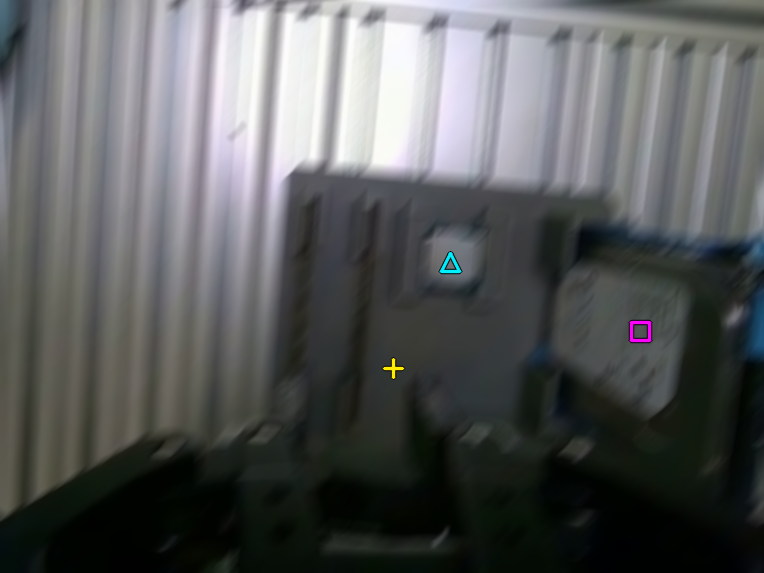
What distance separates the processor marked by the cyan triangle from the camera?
34.2 cm

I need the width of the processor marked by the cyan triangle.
3.3 cm

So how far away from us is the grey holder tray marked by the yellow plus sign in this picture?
35.7 cm

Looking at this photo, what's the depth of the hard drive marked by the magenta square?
26.3 cm

